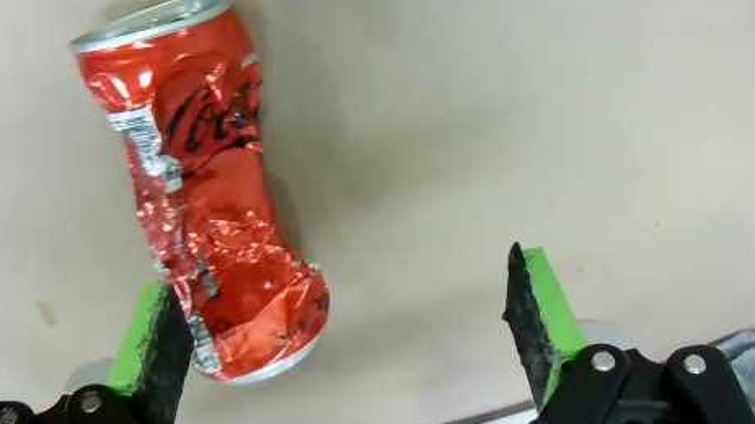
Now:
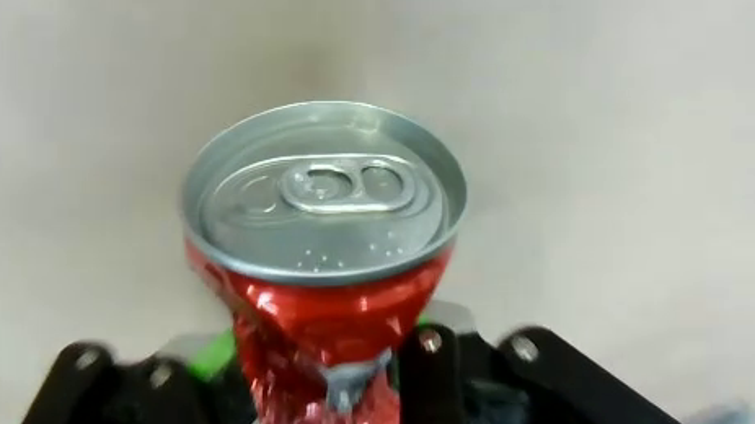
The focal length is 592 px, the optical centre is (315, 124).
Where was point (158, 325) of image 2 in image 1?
[128, 247]
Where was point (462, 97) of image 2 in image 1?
[342, 11]
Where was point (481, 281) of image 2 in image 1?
[402, 185]
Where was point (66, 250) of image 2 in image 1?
[48, 184]
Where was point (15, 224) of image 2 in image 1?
[8, 166]
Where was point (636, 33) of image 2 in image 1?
out of view
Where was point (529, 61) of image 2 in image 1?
out of view
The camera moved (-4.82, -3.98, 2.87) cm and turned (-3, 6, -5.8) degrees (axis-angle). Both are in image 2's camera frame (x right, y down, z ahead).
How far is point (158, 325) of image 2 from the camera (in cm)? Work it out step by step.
Match in image 1: (128, 247)
Lens distortion: too large to triangulate
Estimated depth: about 18.9 cm
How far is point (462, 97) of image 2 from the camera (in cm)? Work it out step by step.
Match in image 1: (342, 11)
Lens distortion: small
Without the rotation = (342, 11) rotated by (3, -6, 5.8) degrees = (293, -21)
Disparity in x = 293 - 462 = -169 px
Pixels from centre = 293 - 315 = -22 px
Depth = (focal length * move right - pixels from centre * move ahead) / disparity = (592 * (-4.82) - (-22) * 2.87) / (-169) = (-2853.44 - (-63.14)) / (-169) = -2790.3 / (-169) = 16.5 cm
